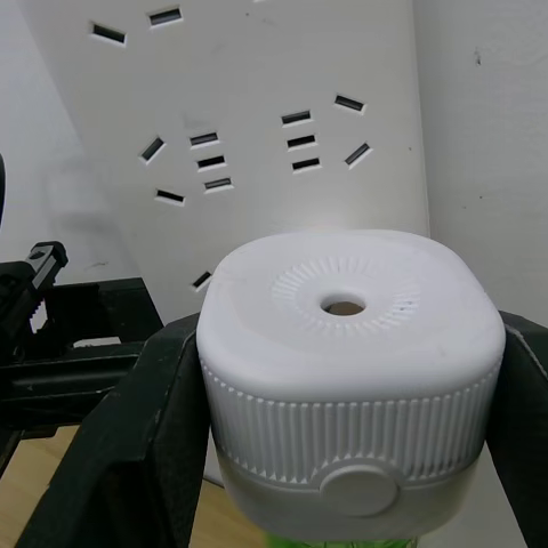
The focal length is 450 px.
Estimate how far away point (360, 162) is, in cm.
11.2
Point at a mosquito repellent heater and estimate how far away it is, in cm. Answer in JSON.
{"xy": [351, 347], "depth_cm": 7.0}
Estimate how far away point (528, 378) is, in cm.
7.0
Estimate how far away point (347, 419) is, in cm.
6.7
